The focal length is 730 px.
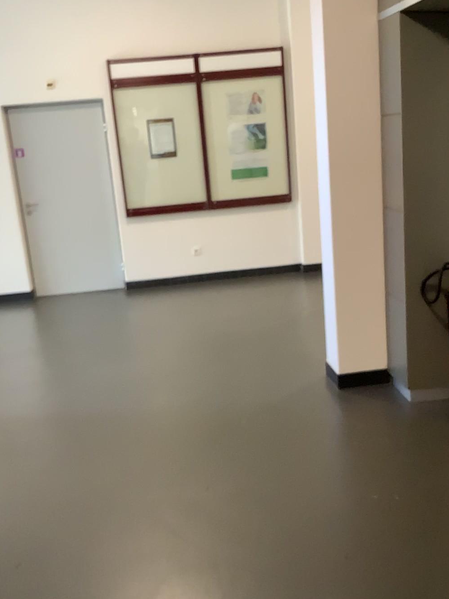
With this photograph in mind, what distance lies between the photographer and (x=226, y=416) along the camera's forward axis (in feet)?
13.5

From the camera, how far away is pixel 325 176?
4182mm

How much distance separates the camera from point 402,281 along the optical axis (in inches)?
164

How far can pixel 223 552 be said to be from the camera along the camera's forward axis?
9.11ft

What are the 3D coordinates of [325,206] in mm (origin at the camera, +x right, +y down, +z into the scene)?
(585, -536, 4230)

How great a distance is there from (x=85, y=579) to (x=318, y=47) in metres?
2.97

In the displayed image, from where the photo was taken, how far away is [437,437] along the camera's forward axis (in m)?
3.64

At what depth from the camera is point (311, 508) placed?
3044 mm

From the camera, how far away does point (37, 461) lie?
3741 millimetres

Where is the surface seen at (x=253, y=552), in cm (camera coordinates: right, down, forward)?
(11, 97, 276)

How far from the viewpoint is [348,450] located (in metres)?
3.57

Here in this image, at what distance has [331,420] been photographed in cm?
397

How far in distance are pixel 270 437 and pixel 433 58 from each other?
2.12 m

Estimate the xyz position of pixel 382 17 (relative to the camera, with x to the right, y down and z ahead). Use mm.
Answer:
(797, -1419, 3683)

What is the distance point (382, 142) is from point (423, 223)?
20.1 inches
